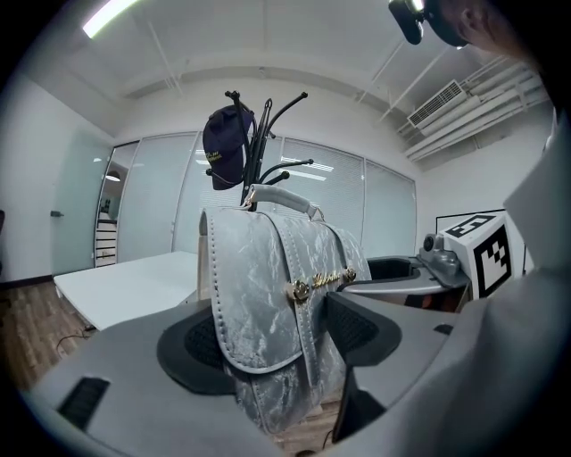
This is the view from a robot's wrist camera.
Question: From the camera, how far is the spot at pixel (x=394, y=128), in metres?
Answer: Roughly 1.663 m.

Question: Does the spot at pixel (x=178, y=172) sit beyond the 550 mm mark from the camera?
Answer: Yes.

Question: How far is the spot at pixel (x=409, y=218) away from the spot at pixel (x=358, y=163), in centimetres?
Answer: Roughly 117.4 cm.

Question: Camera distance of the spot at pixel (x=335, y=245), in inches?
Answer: Roughly 4.4 in.

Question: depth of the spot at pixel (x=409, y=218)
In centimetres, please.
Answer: Roughly 161.8 cm.

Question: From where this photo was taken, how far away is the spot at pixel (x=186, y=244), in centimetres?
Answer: Roughly 129.1 cm.

